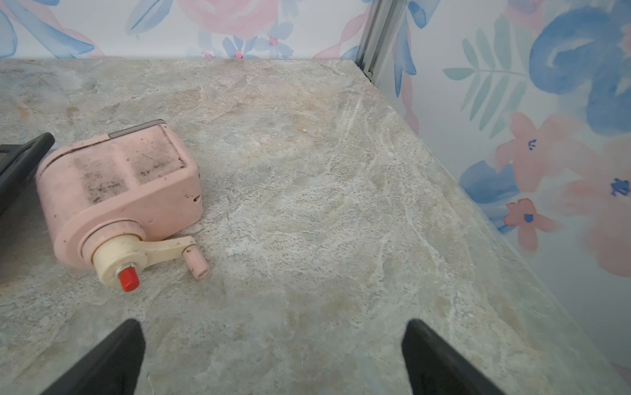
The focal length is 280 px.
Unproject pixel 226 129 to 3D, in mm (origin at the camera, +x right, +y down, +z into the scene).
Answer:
(-99, -69, 286)

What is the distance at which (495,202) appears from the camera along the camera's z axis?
0.319m

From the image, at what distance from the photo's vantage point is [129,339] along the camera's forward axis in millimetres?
74

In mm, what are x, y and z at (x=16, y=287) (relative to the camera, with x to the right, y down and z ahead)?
(-188, 53, 150)

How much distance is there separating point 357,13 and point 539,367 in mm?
432

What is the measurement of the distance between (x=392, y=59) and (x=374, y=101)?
100 mm

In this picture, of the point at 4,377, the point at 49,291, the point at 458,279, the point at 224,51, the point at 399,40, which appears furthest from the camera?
the point at 399,40

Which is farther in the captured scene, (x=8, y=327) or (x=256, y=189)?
(x=256, y=189)

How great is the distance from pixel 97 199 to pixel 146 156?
0.039 m

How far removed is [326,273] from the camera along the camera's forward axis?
0.697 feet

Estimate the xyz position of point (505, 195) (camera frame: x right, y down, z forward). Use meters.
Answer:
(0.188, -0.003, 0.310)

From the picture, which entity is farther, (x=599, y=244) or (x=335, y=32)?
(x=335, y=32)

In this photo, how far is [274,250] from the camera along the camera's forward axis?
0.213 meters

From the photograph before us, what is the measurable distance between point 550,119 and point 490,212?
98 millimetres

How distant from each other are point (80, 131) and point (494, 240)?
0.403m

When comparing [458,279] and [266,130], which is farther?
[266,130]

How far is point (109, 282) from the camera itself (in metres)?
0.144

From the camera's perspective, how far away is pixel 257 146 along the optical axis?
11.06 inches

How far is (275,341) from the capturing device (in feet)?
0.576

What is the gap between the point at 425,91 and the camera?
0.390 meters

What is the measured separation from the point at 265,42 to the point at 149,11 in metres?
0.162

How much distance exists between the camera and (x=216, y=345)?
0.540ft

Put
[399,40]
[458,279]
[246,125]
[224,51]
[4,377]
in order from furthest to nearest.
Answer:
[399,40]
[224,51]
[246,125]
[458,279]
[4,377]
